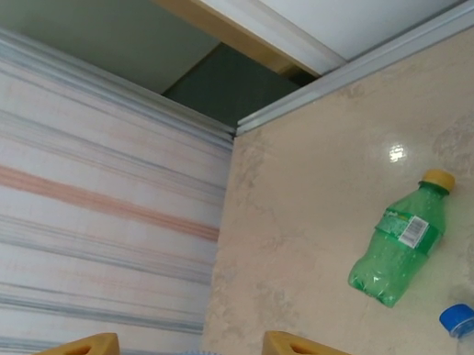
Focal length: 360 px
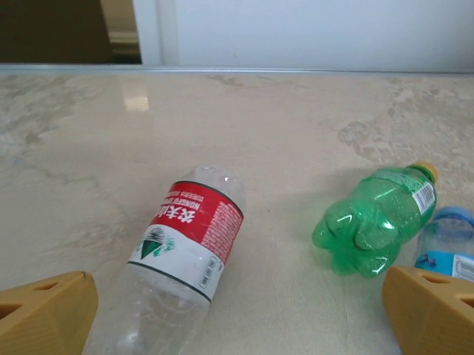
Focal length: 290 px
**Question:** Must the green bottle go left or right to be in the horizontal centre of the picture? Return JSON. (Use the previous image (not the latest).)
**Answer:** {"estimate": "left"}

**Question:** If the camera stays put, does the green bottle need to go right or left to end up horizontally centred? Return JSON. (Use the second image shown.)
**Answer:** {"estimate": "left"}

